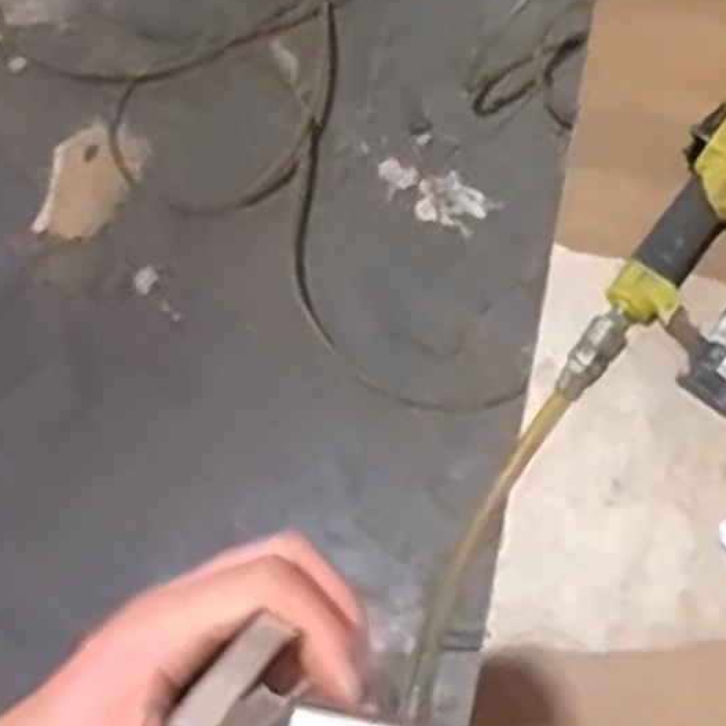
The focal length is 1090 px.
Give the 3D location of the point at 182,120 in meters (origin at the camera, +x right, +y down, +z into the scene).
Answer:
(-0.235, -0.322, 1.506)

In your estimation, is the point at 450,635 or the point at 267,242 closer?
the point at 450,635

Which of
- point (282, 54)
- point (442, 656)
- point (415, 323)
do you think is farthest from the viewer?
point (282, 54)

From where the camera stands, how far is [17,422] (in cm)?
140.6

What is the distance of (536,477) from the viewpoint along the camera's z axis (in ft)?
2.360

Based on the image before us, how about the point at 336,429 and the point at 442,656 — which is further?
the point at 336,429

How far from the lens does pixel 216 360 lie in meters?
1.421

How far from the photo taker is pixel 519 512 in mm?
716

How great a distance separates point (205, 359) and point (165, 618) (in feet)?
3.565

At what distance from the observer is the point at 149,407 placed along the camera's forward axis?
1.446m

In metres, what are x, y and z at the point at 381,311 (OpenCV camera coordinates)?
(0.025, -0.065, 1.385)

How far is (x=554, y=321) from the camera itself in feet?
2.487

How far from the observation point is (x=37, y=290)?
1.451 metres

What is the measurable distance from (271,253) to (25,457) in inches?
15.42

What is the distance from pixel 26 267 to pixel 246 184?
0.964ft

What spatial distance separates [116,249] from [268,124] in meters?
0.263

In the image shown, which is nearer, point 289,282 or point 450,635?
point 450,635

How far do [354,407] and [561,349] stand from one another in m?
0.648

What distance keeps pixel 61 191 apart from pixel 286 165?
0.284 metres

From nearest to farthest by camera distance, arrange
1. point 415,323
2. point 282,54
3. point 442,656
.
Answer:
point 442,656, point 415,323, point 282,54

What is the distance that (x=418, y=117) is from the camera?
1.483 m

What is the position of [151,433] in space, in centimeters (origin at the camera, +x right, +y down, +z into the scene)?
(-26.2, 9.0, 143.7)

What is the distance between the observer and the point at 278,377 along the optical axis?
4.578 ft
